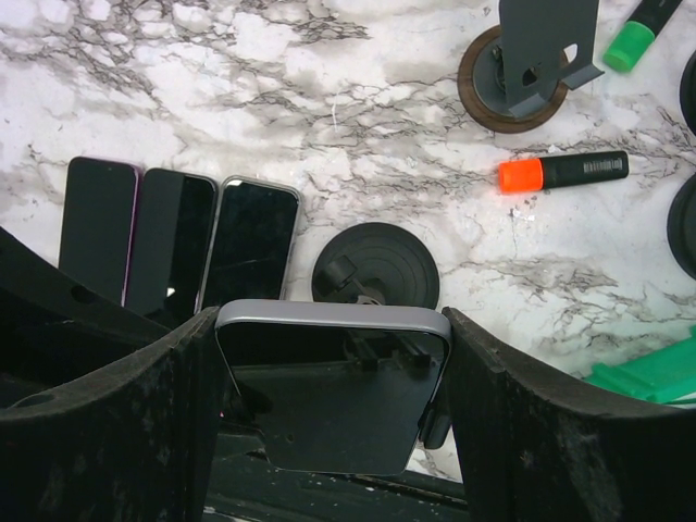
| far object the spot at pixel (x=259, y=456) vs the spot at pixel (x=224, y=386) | the spot at pixel (x=259, y=456) |
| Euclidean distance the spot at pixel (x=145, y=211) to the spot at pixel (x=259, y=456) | 25.2 centimetres |
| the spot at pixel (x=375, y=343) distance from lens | 12.4 centimetres |
